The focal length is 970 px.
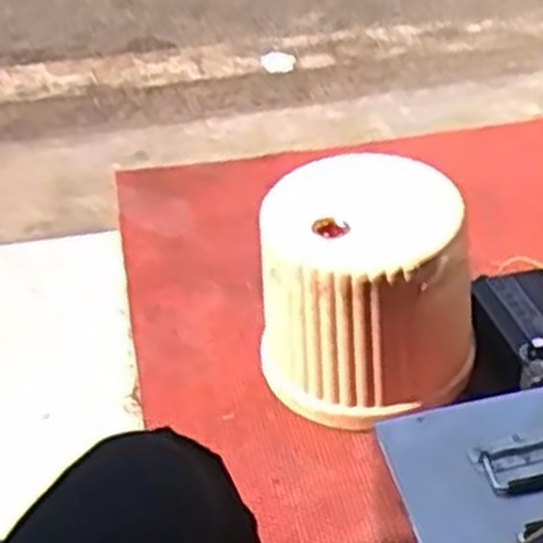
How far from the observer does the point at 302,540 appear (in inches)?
43.85

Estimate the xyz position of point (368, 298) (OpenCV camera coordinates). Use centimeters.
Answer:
(11.1, 3.1, 111.3)

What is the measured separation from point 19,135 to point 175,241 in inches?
25.29

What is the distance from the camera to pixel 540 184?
5.535ft

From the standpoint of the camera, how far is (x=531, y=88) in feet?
6.362

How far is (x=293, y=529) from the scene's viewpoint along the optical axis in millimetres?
1132

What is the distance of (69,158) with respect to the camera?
1.924m

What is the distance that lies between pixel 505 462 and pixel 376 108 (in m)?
1.091

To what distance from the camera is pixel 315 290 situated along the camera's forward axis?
1138 millimetres

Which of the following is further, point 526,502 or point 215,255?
point 215,255

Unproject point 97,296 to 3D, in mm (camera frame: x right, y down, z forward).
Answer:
(-249, 40, 1479)

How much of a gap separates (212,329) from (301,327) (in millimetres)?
269

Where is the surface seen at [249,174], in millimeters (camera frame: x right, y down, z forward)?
(-35, -168, 1770)

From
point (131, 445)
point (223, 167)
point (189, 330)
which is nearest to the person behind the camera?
point (131, 445)

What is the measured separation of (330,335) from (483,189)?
0.669 m

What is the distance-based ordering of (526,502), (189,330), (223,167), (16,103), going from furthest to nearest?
1. (16,103)
2. (223,167)
3. (189,330)
4. (526,502)

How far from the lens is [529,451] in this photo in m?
0.973

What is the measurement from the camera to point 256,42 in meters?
2.106

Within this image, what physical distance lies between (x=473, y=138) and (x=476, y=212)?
0.649 feet

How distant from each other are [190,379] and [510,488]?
0.530 m

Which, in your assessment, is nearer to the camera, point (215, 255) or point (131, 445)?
point (131, 445)

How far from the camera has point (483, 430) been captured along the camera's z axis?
98.8 cm
